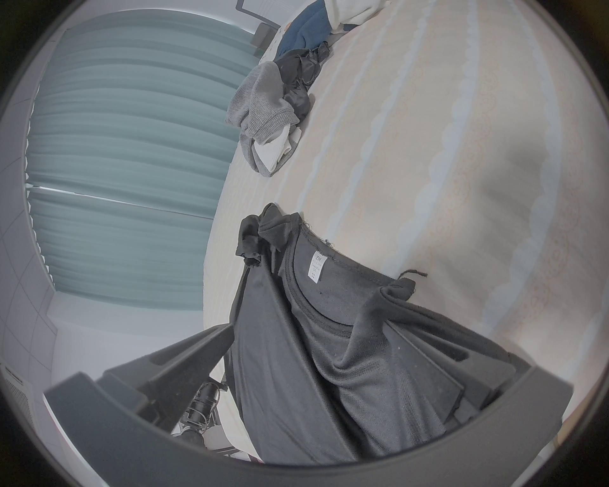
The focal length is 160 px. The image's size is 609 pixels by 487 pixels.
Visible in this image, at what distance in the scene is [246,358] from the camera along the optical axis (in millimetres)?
301

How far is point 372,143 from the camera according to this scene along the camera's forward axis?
0.141 m

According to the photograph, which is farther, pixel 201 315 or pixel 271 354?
pixel 201 315

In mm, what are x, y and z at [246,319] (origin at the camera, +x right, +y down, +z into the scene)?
(-120, 160, 318)

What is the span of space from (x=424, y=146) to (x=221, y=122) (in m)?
1.513

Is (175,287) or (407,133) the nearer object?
(407,133)

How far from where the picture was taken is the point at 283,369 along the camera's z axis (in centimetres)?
19.6

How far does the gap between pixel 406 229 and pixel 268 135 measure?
0.257 metres

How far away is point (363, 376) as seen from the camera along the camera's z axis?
112 millimetres

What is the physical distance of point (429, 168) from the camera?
98 millimetres

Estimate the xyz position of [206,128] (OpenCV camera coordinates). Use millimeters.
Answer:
(-778, -926, 1030)

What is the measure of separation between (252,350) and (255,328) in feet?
0.175

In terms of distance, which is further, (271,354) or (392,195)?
(271,354)

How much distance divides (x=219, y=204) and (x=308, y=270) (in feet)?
3.663

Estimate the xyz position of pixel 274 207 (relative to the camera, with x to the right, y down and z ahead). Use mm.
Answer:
(-49, -60, 268)

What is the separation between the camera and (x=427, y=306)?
0.090 meters

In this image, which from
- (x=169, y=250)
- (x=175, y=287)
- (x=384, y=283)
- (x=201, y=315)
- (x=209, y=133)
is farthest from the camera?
(x=201, y=315)

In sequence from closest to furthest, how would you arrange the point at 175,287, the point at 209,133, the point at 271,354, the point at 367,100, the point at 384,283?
the point at 384,283 → the point at 367,100 → the point at 271,354 → the point at 209,133 → the point at 175,287

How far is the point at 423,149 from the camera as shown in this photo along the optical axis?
10.1cm

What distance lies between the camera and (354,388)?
0.379ft

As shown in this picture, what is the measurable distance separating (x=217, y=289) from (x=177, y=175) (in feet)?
3.821

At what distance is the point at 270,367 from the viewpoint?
223mm

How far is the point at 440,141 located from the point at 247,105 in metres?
0.328
